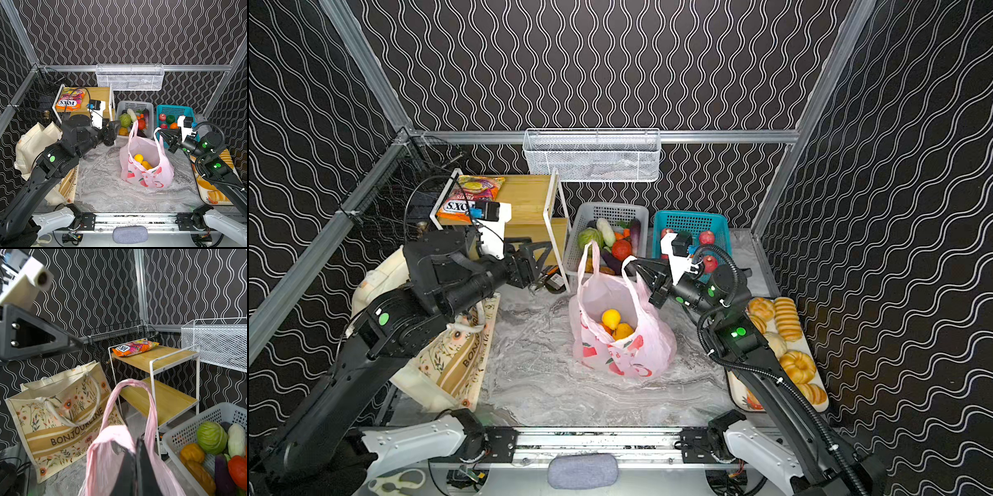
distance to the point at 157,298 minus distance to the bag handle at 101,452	0.625 metres
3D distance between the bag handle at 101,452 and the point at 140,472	0.053 metres
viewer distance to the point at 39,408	0.459 metres
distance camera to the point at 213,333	0.386 metres
